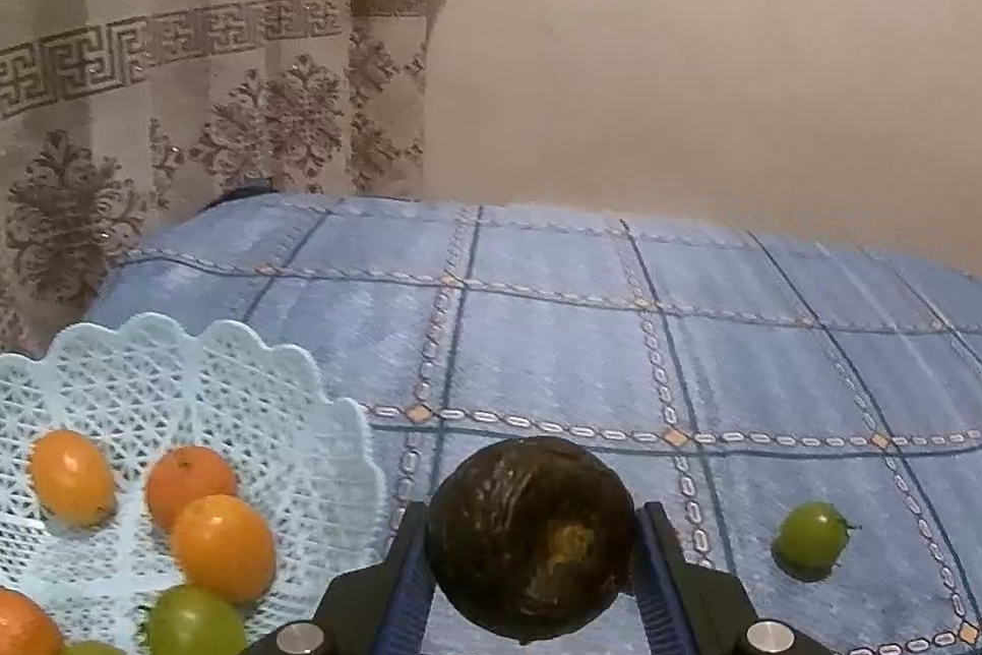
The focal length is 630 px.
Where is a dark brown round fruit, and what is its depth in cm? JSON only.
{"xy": [533, 542], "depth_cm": 10.0}
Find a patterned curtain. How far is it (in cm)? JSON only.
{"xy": [26, 124], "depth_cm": 30.2}
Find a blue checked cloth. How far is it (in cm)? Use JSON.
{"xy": [740, 358], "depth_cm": 37.0}
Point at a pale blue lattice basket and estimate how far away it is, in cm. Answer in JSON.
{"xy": [129, 348], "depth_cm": 24.2}
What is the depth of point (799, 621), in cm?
22.2
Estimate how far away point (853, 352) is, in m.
0.389
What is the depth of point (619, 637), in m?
0.214
